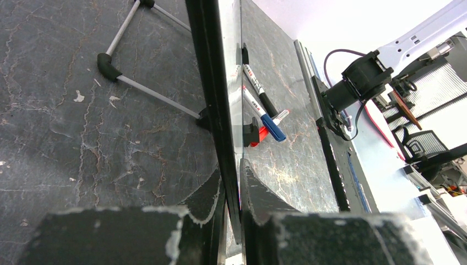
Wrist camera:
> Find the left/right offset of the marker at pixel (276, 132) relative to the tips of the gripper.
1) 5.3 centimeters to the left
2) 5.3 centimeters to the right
2
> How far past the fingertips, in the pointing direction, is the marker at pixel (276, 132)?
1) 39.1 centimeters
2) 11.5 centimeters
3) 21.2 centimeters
2
